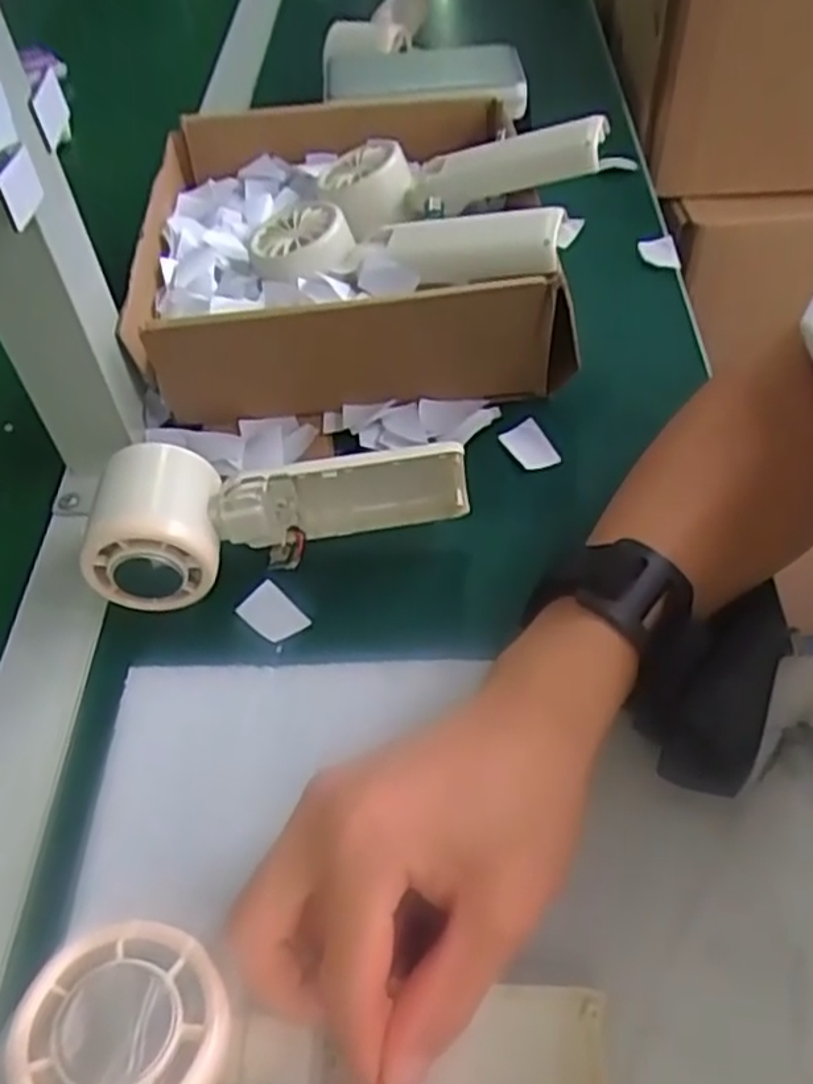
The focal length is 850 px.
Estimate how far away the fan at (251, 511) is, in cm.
37.4
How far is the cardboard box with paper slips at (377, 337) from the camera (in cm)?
48.6
